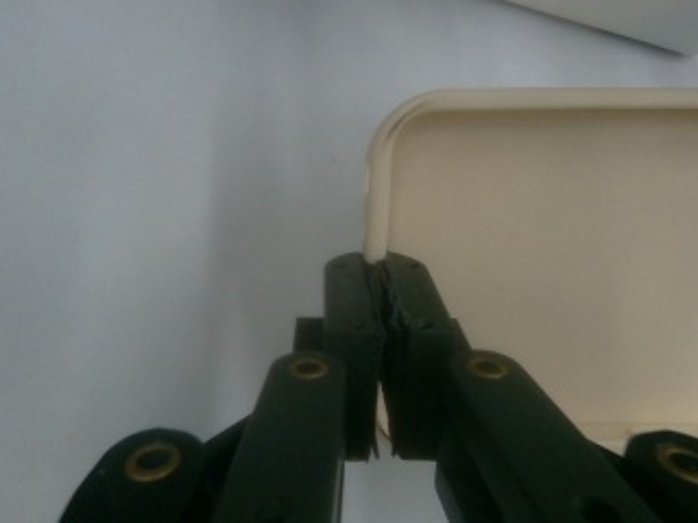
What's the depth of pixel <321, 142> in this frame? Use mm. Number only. 192
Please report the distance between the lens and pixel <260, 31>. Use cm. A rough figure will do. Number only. 20
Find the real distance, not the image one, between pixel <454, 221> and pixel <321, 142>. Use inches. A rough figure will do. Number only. 3
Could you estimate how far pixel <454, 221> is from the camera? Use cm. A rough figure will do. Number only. 13
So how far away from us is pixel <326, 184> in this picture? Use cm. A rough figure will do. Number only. 19
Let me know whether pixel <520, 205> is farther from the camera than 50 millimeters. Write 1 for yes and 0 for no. 1
